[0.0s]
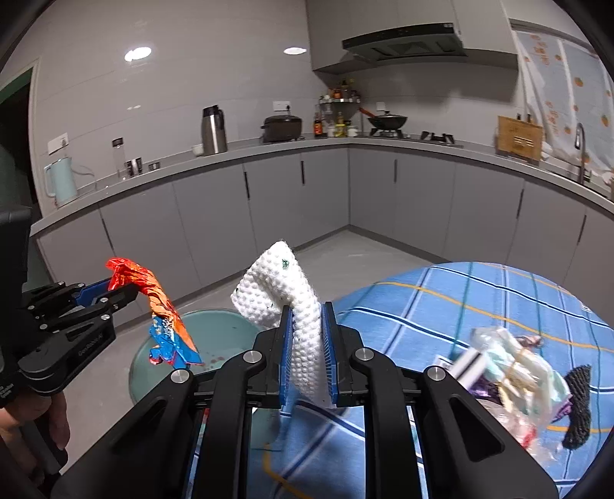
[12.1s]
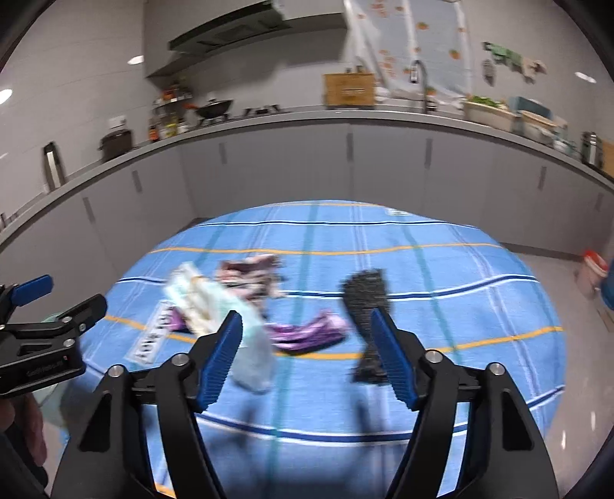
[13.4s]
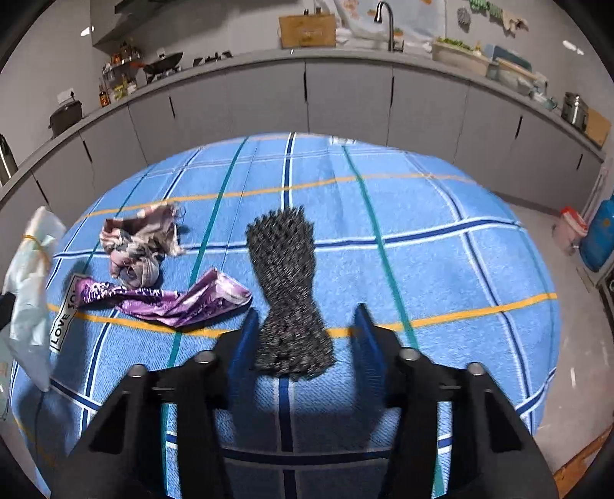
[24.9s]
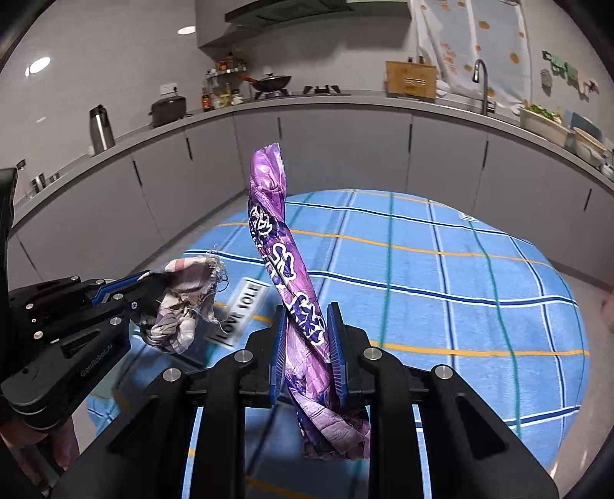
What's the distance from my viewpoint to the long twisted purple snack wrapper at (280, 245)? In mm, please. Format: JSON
{"result_mm": 128}

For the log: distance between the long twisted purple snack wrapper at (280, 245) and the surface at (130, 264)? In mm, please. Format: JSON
{"result_mm": 1445}

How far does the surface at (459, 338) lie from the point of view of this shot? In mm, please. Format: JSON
{"result_mm": 200}

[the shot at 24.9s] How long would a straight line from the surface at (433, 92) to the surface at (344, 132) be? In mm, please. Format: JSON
{"result_mm": 758}

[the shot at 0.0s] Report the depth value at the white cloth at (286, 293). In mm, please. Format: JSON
{"result_mm": 119}

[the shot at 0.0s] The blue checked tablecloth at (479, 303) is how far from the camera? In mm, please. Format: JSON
{"result_mm": 293}

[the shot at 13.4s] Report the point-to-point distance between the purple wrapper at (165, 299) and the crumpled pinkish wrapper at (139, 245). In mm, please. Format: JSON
{"result_mm": 46}

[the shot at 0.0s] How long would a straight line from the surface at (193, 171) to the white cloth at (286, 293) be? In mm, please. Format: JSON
{"result_mm": 1127}

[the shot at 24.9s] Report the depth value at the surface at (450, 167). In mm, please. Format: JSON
{"result_mm": 1043}

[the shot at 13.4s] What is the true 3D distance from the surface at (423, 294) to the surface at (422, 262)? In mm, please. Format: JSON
{"result_mm": 30}

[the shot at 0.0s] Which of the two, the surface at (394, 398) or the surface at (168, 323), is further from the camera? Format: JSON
{"result": "surface at (168, 323)"}

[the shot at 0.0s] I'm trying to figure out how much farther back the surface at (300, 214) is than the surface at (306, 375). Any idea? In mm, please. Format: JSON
{"result_mm": 1456}

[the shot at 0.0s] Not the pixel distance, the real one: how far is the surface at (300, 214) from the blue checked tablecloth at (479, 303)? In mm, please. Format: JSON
{"result_mm": 1355}

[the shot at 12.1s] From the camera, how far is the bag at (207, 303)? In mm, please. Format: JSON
{"result_mm": 193}

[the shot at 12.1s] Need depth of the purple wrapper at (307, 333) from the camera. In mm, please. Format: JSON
{"result_mm": 201}

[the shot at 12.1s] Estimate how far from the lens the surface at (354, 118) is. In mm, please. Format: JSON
{"result_mm": 1089}

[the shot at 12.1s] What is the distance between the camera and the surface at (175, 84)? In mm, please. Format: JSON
{"result_mm": 1569}

